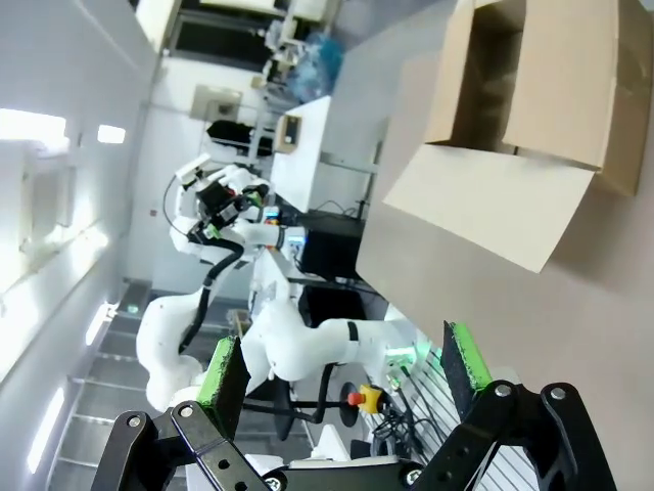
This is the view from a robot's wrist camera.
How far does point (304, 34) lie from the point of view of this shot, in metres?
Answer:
4.171m
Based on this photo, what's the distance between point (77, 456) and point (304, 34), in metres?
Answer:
5.346m
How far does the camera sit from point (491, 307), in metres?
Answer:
0.543m
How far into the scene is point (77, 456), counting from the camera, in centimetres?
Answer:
250.3cm
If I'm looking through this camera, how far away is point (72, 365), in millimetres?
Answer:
3121mm
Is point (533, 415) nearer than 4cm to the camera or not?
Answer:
no
